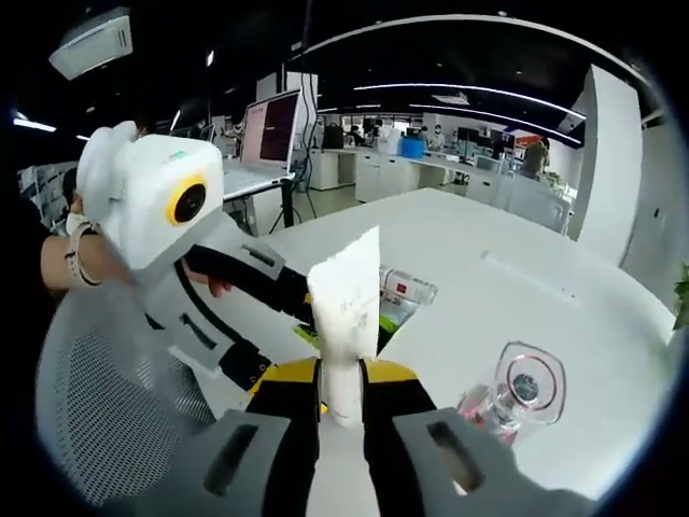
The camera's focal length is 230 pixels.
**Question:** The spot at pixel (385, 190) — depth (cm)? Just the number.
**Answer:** 280.5

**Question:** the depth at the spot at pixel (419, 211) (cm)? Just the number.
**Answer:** 72.6

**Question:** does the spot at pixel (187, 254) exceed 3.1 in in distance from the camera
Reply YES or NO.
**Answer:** YES

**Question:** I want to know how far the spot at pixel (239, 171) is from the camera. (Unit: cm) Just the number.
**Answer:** 64.9

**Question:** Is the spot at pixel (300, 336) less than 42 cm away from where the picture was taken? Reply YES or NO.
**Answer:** YES

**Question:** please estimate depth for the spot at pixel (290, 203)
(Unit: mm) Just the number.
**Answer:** 755

